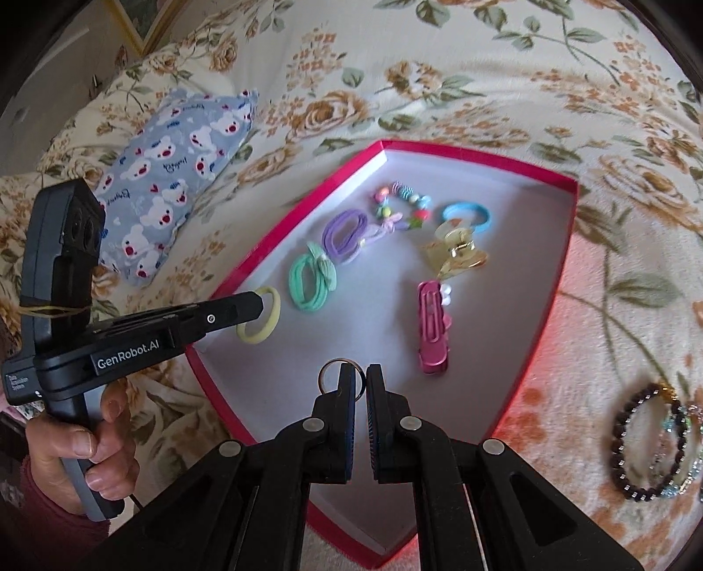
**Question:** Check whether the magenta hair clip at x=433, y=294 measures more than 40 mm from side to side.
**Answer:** No

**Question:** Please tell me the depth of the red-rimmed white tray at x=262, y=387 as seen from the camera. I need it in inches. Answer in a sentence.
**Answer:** In camera coordinates, the red-rimmed white tray at x=262, y=387 has a depth of 7 in.

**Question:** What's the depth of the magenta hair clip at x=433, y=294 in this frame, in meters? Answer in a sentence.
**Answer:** The magenta hair clip at x=433, y=294 appears at a camera distance of 0.16 m.

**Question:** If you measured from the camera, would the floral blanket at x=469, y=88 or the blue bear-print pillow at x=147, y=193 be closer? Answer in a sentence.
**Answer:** Between the floral blanket at x=469, y=88 and the blue bear-print pillow at x=147, y=193, the lens is nearest to the floral blanket.

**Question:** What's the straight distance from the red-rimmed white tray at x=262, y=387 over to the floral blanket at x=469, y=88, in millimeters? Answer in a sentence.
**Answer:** A straight line from the red-rimmed white tray at x=262, y=387 to the floral blanket at x=469, y=88 would be 518 mm long.

